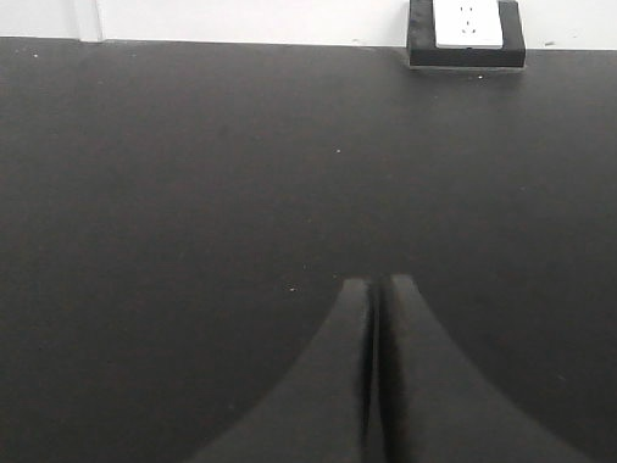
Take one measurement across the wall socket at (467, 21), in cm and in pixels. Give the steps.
True span ~ 8.6 cm
Endpoints: (434, 21), (500, 21)
Span in the image = 500 - 434 = 66 px
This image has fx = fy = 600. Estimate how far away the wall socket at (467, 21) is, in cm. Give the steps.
Distance = focal length * true span / span in the image = 600 * 8.6 / 66 = 78.2 cm
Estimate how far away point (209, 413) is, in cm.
28.1
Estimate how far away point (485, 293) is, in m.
0.36
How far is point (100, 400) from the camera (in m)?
0.29
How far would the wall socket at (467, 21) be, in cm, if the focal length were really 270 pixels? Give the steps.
Distance = focal length * true span / span in the image = 270 * 8.6 / 66 = 35.2 cm
